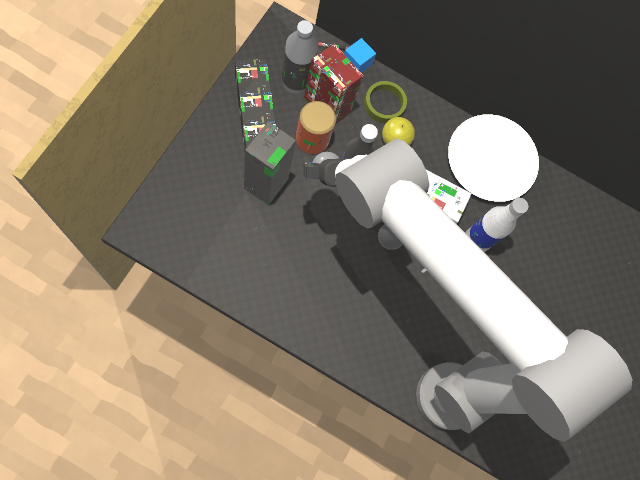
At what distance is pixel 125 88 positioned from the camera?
1342mm

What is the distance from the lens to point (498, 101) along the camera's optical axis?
1967 millimetres

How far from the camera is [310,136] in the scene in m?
1.364

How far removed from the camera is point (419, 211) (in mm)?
953

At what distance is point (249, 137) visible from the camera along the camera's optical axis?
136.7 centimetres

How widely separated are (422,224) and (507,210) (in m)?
0.362

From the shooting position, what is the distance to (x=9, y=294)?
6.643 ft

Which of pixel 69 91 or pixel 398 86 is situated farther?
pixel 69 91

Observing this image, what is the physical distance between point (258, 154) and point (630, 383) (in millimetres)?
714

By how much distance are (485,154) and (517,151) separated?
75mm

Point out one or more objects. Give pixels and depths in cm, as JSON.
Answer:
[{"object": "bottle", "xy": [299, 58], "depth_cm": 134.5}, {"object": "cube", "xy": [360, 55], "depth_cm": 147.4}]

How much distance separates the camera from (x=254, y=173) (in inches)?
50.78

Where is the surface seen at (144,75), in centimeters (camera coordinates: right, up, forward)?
(-36.6, 34.3, 139.2)

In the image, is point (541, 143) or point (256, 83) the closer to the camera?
point (256, 83)

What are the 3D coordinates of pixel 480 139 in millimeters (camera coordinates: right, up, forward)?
(362, 227, 1503)

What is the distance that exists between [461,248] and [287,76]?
0.680 m

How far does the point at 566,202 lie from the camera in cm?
149.0

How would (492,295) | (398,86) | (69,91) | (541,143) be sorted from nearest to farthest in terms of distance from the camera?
(492,295) < (398,86) < (541,143) < (69,91)
